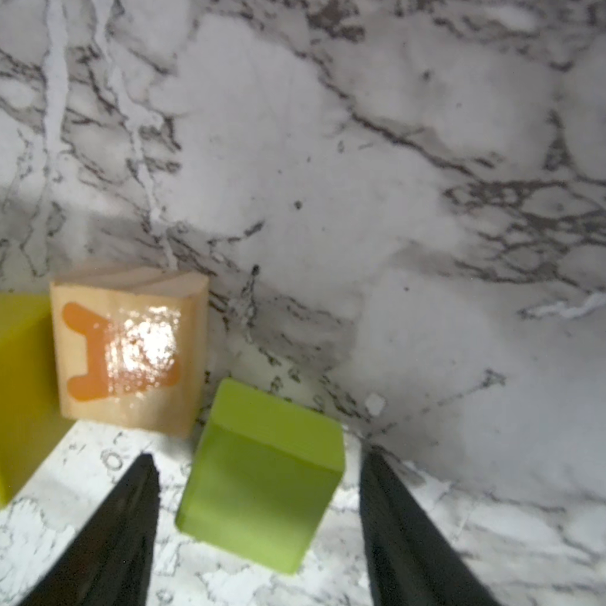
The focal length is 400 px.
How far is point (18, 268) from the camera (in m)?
0.095
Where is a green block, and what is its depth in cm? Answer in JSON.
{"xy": [270, 460], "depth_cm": 8.1}
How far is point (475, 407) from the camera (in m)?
0.088
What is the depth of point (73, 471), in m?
0.110
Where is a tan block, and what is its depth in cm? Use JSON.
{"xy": [129, 315], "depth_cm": 7.7}
